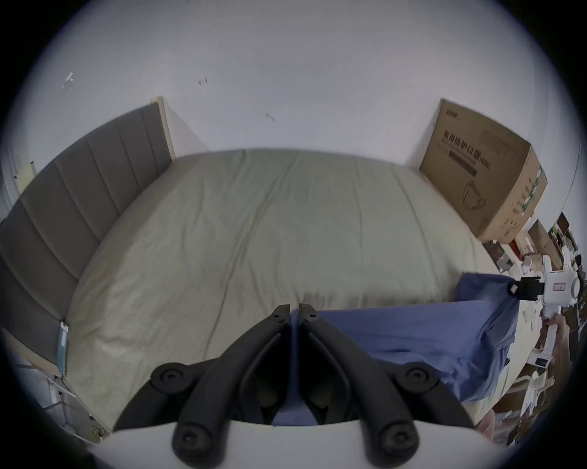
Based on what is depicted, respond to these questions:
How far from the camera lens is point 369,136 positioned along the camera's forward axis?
2.541 ft

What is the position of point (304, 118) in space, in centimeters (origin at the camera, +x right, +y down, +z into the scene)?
(5.4, -57.3, 72.8)

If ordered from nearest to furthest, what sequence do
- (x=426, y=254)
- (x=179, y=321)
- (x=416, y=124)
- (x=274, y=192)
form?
(x=179, y=321) → (x=426, y=254) → (x=274, y=192) → (x=416, y=124)

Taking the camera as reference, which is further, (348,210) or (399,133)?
(399,133)

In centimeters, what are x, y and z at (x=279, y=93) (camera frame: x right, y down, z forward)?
(-6.6, -66.1, 63.3)

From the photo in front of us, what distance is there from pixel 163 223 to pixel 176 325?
0.319m

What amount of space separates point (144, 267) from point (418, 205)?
906 millimetres

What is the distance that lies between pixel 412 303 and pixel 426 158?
3.176 ft

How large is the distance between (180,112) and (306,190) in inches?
32.08

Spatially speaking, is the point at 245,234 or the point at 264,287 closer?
the point at 264,287

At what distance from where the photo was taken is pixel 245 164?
2.252ft

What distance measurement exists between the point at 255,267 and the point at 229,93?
2.699ft

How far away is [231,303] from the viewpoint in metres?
0.294

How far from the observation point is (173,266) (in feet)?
1.099

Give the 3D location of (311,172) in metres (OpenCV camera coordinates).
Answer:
(0.071, -0.245, 0.648)

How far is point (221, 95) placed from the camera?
2.005 feet

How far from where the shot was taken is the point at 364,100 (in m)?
0.636

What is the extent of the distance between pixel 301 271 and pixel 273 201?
246mm

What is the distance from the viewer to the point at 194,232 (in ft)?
1.339

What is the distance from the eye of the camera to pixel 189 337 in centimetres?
23.9

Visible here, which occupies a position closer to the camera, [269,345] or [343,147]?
[269,345]

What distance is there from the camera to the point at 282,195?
531mm

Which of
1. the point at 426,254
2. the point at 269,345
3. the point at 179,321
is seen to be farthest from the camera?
the point at 426,254
